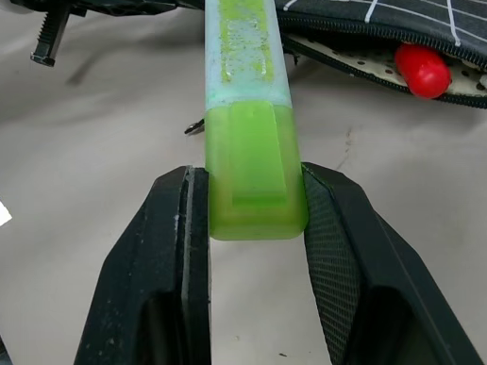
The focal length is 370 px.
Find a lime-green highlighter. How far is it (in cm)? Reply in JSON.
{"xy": [254, 164], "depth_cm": 9.0}
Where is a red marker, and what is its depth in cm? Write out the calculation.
Position in the image: (424, 70)
Edges: (409, 44), (438, 95)
Size in pixels = √((438 - 409)² + (95 - 44)²) = 59 px
Actual size ≈ 2.7 cm
Depth = focal length × actual size / size in pixels = 370 × 2.7 / 59 = 16.9 cm
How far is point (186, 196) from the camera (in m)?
0.08
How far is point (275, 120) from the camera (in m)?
0.10
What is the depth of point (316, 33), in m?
0.20
